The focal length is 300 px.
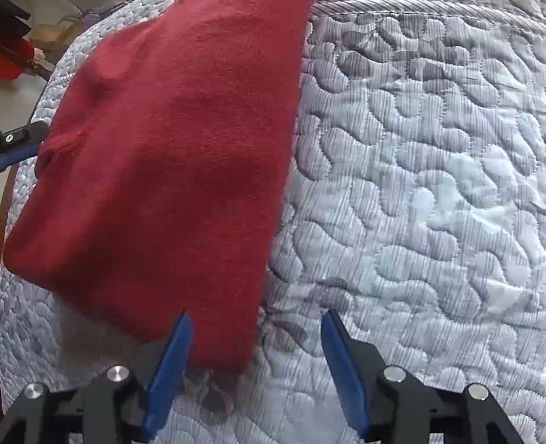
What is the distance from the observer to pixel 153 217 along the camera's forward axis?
0.514 feet

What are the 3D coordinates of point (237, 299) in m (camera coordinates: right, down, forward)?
(-0.018, 0.040, 0.151)

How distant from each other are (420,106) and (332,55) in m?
0.077

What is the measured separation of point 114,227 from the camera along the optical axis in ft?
0.525

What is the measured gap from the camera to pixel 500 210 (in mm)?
132

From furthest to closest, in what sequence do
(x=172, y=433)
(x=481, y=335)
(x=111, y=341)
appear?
(x=111, y=341), (x=172, y=433), (x=481, y=335)

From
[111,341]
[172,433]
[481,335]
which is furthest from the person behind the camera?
[111,341]

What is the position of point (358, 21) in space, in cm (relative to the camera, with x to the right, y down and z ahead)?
(6.7, -15.4, 18.5)

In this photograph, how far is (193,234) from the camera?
155 millimetres

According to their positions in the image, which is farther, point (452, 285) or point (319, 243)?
point (319, 243)

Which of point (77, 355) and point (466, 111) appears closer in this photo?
point (466, 111)

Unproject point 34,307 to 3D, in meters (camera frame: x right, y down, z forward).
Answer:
(-0.284, 0.096, 0.261)

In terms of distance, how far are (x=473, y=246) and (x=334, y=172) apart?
0.096 metres

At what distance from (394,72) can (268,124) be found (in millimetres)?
102

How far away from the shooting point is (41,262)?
0.175 metres

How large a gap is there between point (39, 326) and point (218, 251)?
0.933 ft

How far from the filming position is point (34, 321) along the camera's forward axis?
10.18 inches

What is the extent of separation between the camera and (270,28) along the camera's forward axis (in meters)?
0.151

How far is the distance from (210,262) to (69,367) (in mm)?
233

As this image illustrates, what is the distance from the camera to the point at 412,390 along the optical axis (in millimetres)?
65

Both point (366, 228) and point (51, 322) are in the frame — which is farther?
point (51, 322)

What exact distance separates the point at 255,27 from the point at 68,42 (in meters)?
2.295

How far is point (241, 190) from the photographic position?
0.503ft
